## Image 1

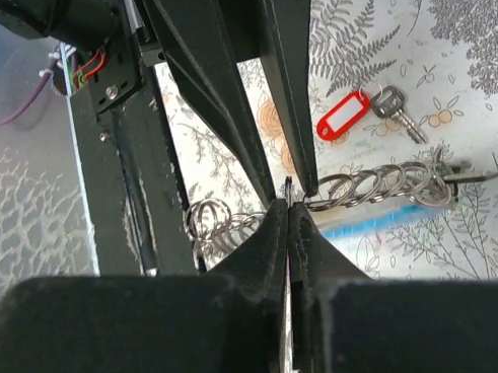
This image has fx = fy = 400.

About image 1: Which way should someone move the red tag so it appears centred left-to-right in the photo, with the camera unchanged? Left.
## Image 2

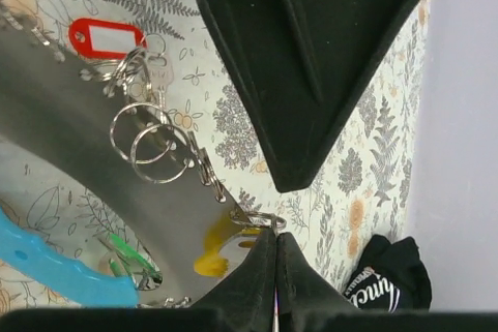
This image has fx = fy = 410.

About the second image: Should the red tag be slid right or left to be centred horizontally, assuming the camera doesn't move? Right.
